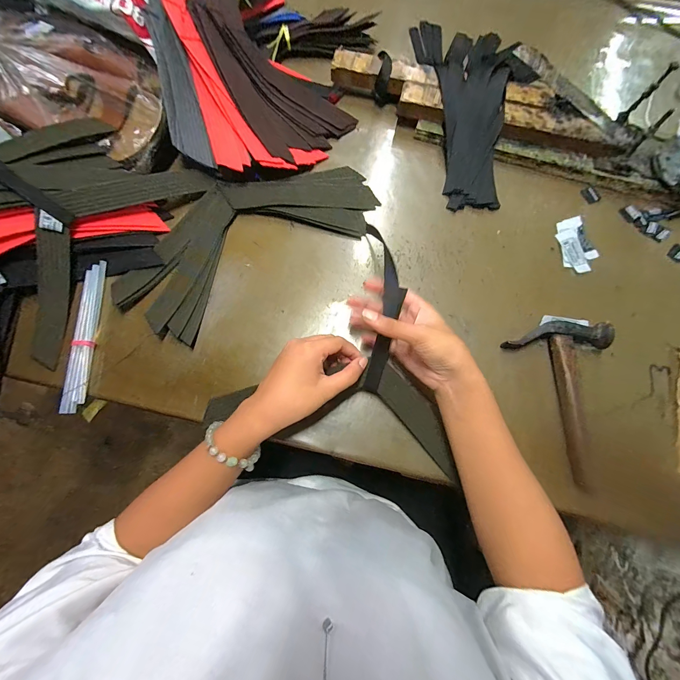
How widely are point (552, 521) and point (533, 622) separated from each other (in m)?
0.078

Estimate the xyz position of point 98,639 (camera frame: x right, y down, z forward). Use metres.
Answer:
(-0.132, 0.163, 0.167)

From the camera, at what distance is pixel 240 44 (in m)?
0.401

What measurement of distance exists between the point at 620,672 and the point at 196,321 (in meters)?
0.494

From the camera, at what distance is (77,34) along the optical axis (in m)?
0.402

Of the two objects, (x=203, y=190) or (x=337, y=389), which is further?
(x=203, y=190)

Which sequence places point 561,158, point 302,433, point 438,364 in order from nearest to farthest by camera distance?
point 438,364 < point 302,433 < point 561,158

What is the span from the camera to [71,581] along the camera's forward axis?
0.766 ft

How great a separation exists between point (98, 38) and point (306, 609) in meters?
0.673

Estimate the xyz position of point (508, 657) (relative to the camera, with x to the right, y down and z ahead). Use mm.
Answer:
(124, 234, 225)

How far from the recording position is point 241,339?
1.282 feet

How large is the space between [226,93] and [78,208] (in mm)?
243

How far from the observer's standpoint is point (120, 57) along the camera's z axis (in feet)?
1.320

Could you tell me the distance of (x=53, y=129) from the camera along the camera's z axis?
0.380 m

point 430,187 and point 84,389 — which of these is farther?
point 430,187

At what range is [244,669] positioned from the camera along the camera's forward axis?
15.9 cm

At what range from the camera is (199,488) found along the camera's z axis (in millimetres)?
302

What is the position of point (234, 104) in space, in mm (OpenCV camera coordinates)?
(-139, -312, 403)

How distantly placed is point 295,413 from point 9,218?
0.431 m

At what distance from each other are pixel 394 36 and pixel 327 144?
9.96 inches

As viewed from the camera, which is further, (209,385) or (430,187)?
(430,187)

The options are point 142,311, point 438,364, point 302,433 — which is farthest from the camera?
point 142,311

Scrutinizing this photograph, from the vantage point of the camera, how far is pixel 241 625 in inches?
6.95
